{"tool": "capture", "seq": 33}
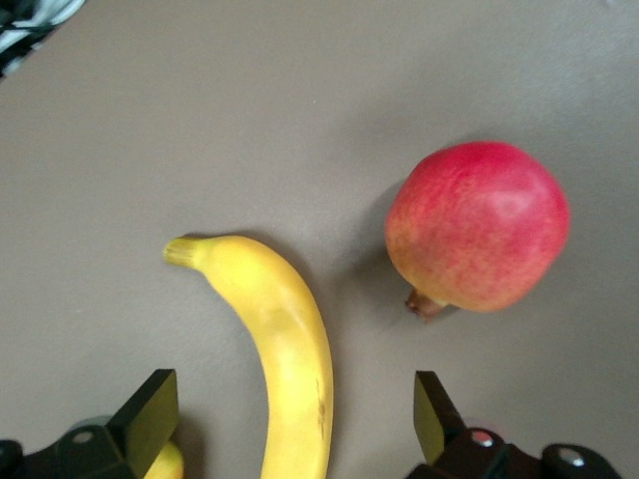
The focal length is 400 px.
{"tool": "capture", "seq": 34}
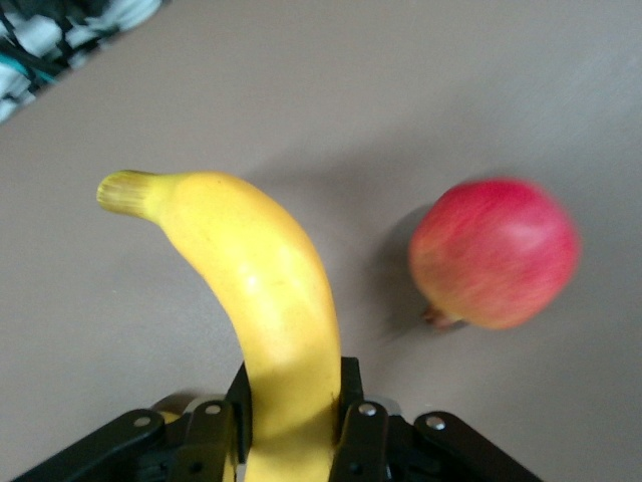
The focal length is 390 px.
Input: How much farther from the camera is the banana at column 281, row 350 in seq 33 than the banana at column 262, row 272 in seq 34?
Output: 81 millimetres
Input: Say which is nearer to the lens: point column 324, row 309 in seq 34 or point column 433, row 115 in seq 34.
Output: Point column 324, row 309 in seq 34
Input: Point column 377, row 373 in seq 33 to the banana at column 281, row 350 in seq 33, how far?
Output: Approx. 65 millimetres
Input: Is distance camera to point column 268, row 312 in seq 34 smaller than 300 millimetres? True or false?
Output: True
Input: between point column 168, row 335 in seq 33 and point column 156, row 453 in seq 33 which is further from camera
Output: Point column 168, row 335 in seq 33
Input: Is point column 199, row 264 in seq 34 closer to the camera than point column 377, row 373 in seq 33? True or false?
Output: True
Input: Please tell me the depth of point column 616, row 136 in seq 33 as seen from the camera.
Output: Approx. 208 millimetres
